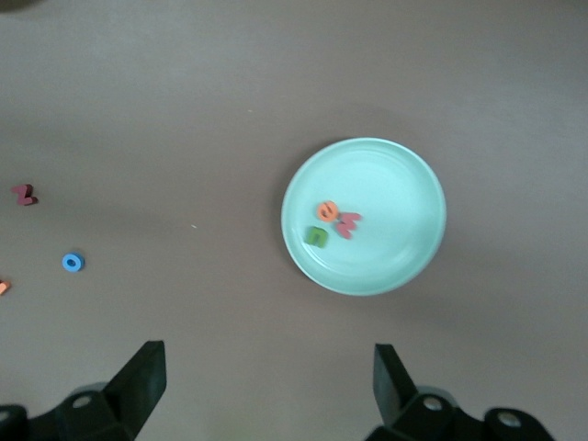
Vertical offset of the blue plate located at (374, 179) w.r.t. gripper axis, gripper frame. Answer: Up: 7.9 centimeters
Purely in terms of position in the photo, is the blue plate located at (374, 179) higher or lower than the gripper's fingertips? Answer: Higher
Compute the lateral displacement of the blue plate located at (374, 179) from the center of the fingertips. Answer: Right: 11.0 centimeters
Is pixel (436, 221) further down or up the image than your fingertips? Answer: Up
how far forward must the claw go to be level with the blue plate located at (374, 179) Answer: 28.7 centimeters
